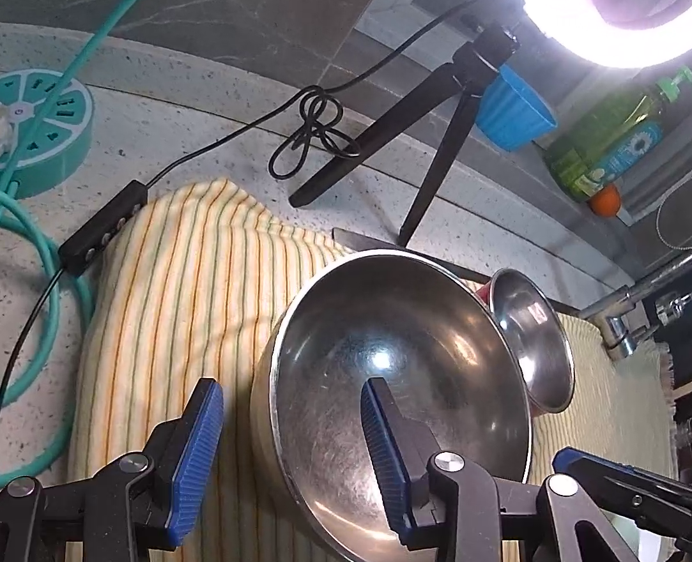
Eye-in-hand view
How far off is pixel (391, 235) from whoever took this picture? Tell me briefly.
Seen from the camera, pixel (391, 235) lies at a depth of 35.0 centimetres.
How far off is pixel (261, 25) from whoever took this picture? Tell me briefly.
Seen from the camera, pixel (261, 25) lies at a depth of 25.4 centimetres.
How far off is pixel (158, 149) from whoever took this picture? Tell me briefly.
Seen from the camera, pixel (158, 149) lies at a depth of 25.9 centimetres.
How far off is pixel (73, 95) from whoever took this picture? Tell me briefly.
Seen from the camera, pixel (73, 95) lies at a depth of 20.6 centimetres.
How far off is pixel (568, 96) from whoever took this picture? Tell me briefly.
Seen from the camera, pixel (568, 96) lies at a depth of 47.0 centimetres.
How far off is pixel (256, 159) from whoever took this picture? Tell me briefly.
Seen from the camera, pixel (256, 159) lies at a depth of 30.8 centimetres.
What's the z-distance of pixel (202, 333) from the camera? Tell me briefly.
The distance from the camera to pixel (202, 333) is 18.0 centimetres.
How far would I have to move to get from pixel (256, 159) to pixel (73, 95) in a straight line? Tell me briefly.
A string stretched from pixel (256, 159) to pixel (73, 95) would measure 15.8 centimetres.
